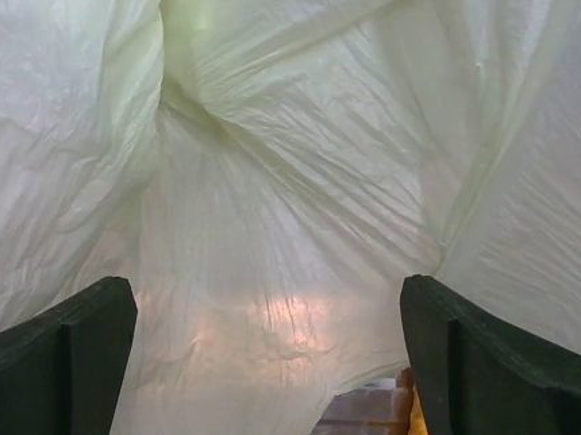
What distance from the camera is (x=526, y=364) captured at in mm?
83

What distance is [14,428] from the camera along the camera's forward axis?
83 mm

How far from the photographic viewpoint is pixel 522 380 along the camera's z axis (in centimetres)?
7.5

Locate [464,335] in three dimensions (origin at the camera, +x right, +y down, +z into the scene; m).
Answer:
(0.032, 0.022, 0.099)

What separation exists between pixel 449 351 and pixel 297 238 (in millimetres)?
119

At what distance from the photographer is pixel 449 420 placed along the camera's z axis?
10.7 centimetres

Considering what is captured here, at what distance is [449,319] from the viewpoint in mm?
107

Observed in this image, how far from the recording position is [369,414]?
0.26 meters

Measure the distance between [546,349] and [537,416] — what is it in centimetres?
2.4

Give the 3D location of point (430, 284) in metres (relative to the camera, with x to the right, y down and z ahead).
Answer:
(0.035, 0.017, 0.131)

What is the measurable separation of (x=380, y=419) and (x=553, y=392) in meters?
0.21

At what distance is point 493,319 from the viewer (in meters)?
0.11

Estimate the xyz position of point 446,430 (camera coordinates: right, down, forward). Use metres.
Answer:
(0.032, 0.044, 0.109)

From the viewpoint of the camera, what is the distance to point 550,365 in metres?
0.08

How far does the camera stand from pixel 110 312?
128 millimetres
